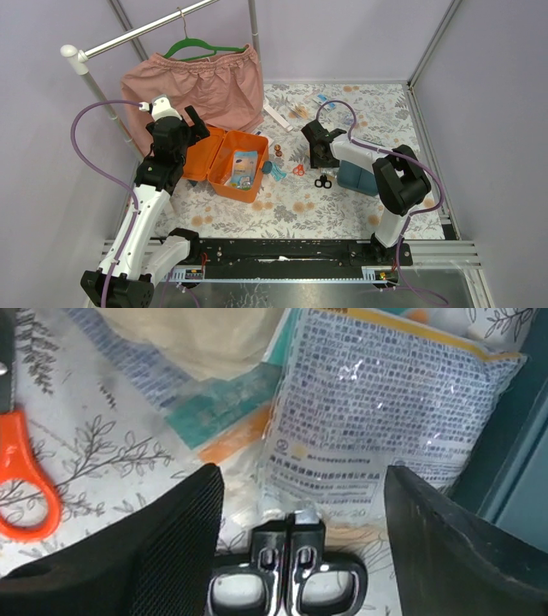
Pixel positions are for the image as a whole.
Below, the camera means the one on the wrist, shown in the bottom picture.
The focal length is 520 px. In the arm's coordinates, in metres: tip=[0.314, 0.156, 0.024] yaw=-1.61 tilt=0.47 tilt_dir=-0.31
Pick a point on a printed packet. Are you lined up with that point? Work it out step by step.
Printed packet: pixel (375, 402)
Going straight down, the gripper lands at: (303, 477)
Offset right in the picture ≈ 0.021 m
Offset up in the picture ≈ 0.021 m
Picture right, in the arm's axes = (cos(yaw), sin(yaw)) = (cos(-1.61), sin(-1.61)) = (-0.039, -0.999)
Picture up, in the arm's axes = (-sin(yaw), cos(yaw)) = (0.999, -0.039)
Move = offset right · picture right + offset up · picture up = 0.021 · (-0.039, -0.999) + 0.021 · (0.999, -0.039) = (0.020, -0.022) m
New position = tip + move = (0.314, 0.156) + (0.020, -0.022) = (0.334, 0.134) m
Distance to move = √(0.020² + (-0.022)²) = 0.030 m
Lined up (within 0.02 m)? 0.030 ≥ 0.02, so no
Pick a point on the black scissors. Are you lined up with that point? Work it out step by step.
Black scissors: pixel (287, 583)
Going straight down, the gripper lands at: (303, 477)
Offset right in the picture ≈ -0.004 m
Offset up in the picture ≈ -0.056 m
Picture right, in the arm's axes = (cos(yaw), sin(yaw)) = (cos(-1.61), sin(-1.61)) = (-0.039, -0.999)
Picture up, in the arm's axes = (-sin(yaw), cos(yaw)) = (0.999, -0.039)
Move = offset right · picture right + offset up · picture up = -0.004 · (-0.039, -0.999) + (-0.056) · (0.999, -0.039) = (-0.056, 0.006) m
New position = tip + move = (0.314, 0.156) + (-0.056, 0.006) = (0.258, 0.162) m
Distance to move = √((-0.056)² + 0.006²) = 0.056 m
Lined up (within 0.02 m)? 0.056 ≥ 0.02, so no
